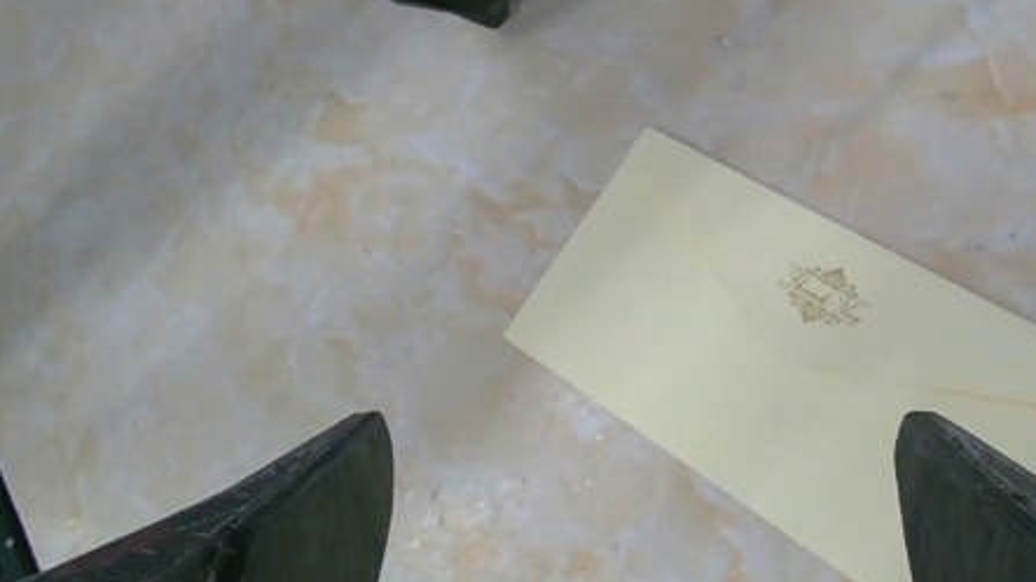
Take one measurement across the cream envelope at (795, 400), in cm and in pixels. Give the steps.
Real span ~ 10.8 cm
Edge pixels: (733, 494), (892, 255)
Span in the image = sqrt((892 - 733)**2 + (494 - 255)**2) = 287 px
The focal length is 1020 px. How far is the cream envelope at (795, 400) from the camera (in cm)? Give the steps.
Depth = focal length * real span / span in the image = 1020 * 10.8 / 287 = 38.4 cm
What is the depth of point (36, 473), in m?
0.49
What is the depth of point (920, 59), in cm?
41.1
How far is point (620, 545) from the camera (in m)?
0.38
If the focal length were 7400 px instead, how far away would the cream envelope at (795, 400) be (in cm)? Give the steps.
Depth = focal length * real span / span in the image = 7400 * 10.8 / 287 = 278.5 cm
